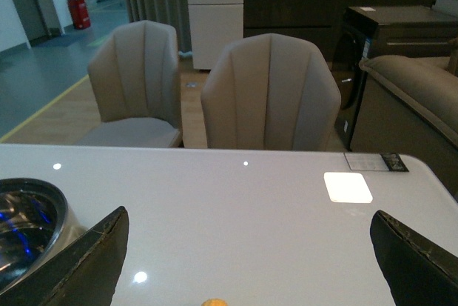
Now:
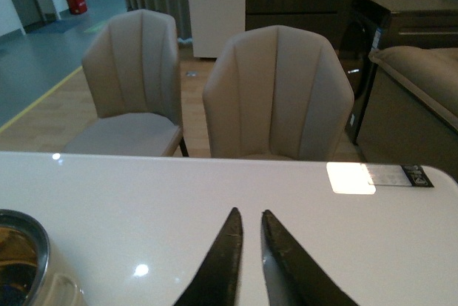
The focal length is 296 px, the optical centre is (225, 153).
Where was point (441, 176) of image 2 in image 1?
[416, 163]
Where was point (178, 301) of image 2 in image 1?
on the gripper
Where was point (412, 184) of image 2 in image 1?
[389, 169]
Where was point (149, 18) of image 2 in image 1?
[151, 28]
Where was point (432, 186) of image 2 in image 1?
[407, 171]
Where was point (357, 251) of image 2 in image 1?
[338, 226]
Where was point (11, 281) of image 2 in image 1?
[30, 243]
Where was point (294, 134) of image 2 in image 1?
[287, 134]
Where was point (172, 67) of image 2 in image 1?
[173, 73]
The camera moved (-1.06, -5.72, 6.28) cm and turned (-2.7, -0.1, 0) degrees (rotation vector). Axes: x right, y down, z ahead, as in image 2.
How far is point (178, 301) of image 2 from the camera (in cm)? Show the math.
In image 1: it moves with the camera, so can't triangulate
Depth by eye ~ 6.2 cm
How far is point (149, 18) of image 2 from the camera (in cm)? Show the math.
In image 1: (151, 28)
Lens distortion: small
Corrected for the turn = (151, 28) rotated by (2.7, 0.1, 0) degrees = (150, 11)
Disparity in y = 11 - 18 = -7 px, too small to triangulate
Depth by eye ~ 120.4 cm
